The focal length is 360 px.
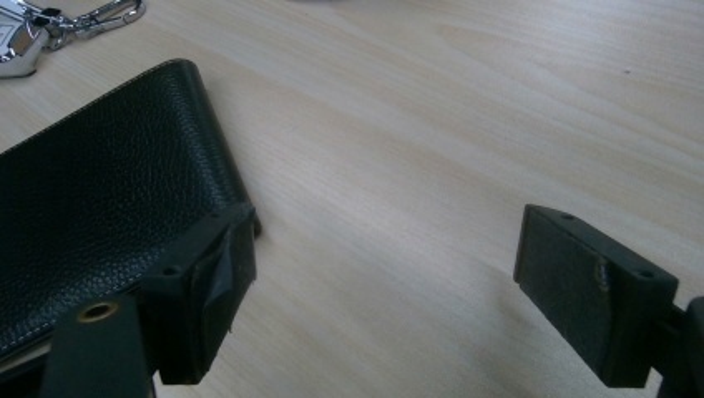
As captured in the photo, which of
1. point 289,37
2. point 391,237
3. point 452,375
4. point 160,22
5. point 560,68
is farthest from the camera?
point 160,22

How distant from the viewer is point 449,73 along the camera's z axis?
16.2 centimetres

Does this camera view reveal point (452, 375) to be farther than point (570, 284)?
Yes

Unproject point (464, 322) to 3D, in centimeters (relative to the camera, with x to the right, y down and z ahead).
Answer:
(3.6, 4.0, 11.5)

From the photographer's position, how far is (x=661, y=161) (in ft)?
0.42

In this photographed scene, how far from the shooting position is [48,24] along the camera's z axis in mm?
220

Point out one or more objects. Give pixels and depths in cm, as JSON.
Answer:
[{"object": "black leather wallet", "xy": [90, 206], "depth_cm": 14.3}]

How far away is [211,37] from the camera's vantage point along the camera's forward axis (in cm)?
20.3

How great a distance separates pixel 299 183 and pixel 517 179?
8.4 centimetres

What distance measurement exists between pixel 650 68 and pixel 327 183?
13.9cm

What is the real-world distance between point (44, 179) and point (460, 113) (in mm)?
181

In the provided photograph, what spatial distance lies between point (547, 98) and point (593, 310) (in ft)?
0.35

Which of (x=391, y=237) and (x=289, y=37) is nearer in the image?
(x=391, y=237)

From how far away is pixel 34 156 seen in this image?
0.533 feet

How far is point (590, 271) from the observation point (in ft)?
0.23

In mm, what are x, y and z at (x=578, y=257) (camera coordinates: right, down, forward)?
(46, 12, 72)

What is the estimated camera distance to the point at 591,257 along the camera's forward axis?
6.9 centimetres

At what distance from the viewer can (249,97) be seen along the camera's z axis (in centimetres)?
17.7
